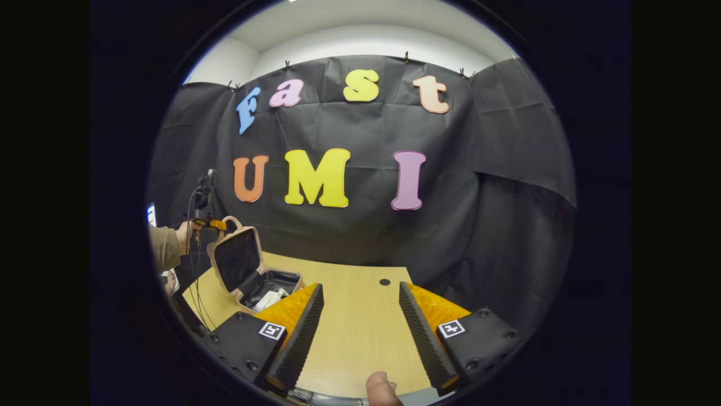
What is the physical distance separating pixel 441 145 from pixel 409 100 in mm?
338

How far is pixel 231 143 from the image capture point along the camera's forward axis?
35.09 inches

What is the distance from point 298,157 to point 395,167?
49.6cm

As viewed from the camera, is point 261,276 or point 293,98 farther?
point 293,98

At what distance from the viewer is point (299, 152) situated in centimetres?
84.2

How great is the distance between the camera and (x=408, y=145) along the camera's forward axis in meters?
0.793

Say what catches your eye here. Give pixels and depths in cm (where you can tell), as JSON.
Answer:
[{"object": "open suitcase", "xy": [250, 276]}, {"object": "products", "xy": [269, 299], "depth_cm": 53.7}, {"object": "suitcase lid", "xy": [236, 258]}]

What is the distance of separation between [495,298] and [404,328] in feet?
1.931

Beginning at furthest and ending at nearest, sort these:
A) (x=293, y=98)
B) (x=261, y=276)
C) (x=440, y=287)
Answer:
(x=440, y=287) > (x=293, y=98) > (x=261, y=276)

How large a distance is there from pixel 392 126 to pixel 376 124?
0.080 meters

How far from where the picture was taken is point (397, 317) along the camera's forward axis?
537mm

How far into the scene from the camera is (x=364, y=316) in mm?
547

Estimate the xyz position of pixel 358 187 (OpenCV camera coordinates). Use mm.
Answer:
(-22, -96, 830)

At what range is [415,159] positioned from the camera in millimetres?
789

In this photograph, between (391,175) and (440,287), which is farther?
(440,287)

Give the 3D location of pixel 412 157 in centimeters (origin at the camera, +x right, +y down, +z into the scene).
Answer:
(23.3, -26.0, 78.8)

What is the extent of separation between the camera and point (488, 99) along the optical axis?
2.237ft

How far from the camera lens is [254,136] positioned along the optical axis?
2.851ft
